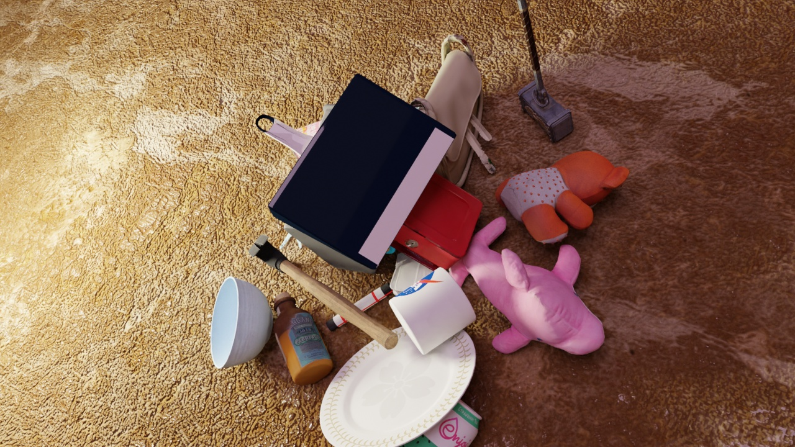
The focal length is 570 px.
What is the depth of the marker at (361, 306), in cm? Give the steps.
Edge pixels: (327, 327), (390, 287)
Physical size across the view ≈ 12.3 cm
Size in the image = √((390 - 327)² + (327 - 287)²) = 75 px
Distance = focal length × physical size / size in the image = 570 × 12.3 / 75 = 93.5 cm
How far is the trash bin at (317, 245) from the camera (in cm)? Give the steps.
Edge pixels: (324, 105), (368, 273)
Physical size across the view ≈ 28.8 cm
Size in the image = √((368 - 324)² + (273 - 105)²) = 174 px
Distance = focal length × physical size / size in the image = 570 × 28.8 / 174 = 94.3 cm
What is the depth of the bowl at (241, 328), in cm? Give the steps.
Edge pixels: (237, 278), (222, 368)
Physical size across the view ≈ 15.4 cm
Size in the image = √((237 - 222)² + (368 - 278)²) = 91 px
Distance = focal length × physical size / size in the image = 570 × 15.4 / 91 = 96.5 cm
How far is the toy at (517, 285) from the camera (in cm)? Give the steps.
Edge pixels: (450, 269), (603, 341)
Physical size across the view ≈ 24.0 cm
Size in the image = √((603 - 450)² + (341 - 269)²) = 169 px
Distance = focal length × physical size / size in the image = 570 × 24.0 / 169 = 80.9 cm
